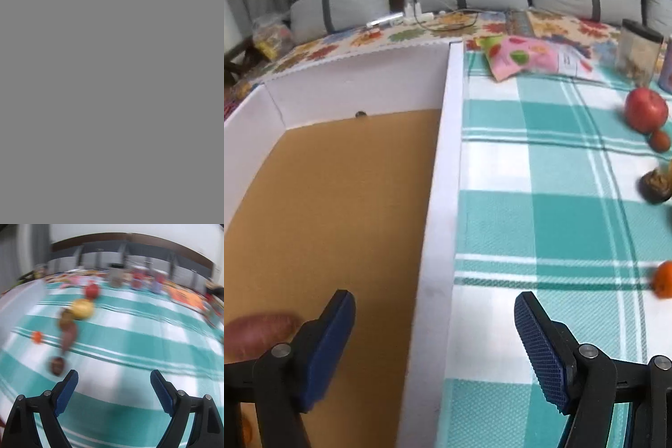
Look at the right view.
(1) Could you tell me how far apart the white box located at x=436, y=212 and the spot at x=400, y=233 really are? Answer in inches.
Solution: 4.6 inches
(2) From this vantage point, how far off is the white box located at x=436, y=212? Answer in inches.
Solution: 5.5 inches
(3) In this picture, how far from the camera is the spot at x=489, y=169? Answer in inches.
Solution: 11.4 inches
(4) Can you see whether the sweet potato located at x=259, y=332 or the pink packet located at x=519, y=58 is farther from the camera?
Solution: The pink packet
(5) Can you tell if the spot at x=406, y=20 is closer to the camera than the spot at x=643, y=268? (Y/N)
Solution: N
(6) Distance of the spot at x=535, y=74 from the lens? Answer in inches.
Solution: 15.8 inches
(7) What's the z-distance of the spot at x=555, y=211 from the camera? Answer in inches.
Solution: 9.9 inches
